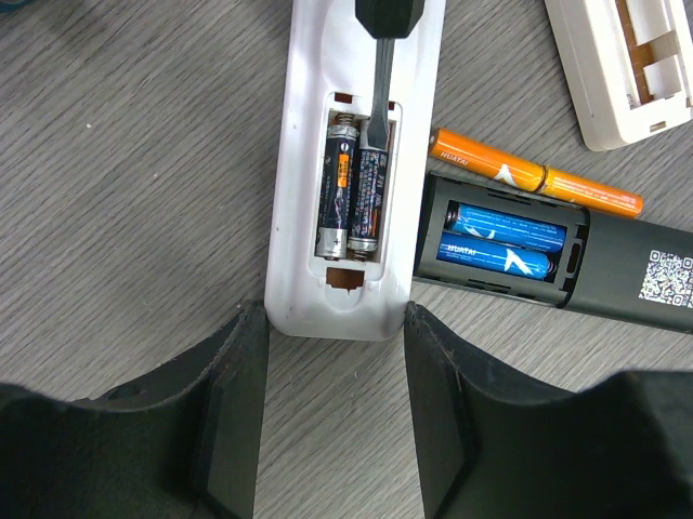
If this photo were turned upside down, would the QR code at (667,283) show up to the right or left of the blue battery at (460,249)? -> Left.
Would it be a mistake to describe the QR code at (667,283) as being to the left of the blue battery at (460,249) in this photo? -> Yes.
